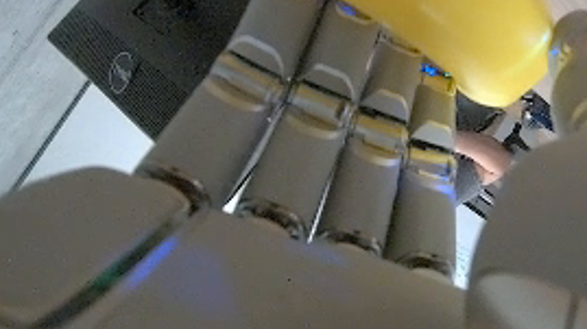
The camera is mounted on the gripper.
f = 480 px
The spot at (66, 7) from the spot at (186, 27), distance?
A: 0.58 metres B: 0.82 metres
B

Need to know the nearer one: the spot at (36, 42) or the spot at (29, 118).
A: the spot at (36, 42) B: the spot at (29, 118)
A

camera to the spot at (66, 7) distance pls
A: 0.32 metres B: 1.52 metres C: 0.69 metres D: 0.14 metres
B

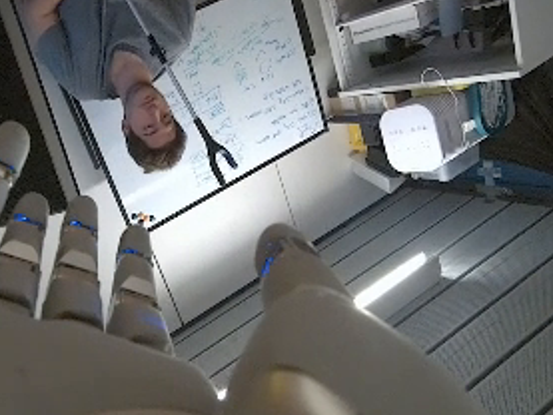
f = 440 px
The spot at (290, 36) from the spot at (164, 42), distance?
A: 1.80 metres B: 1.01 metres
B

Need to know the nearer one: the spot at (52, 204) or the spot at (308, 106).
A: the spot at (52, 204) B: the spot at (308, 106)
A

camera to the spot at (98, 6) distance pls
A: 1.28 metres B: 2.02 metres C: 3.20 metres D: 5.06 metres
A

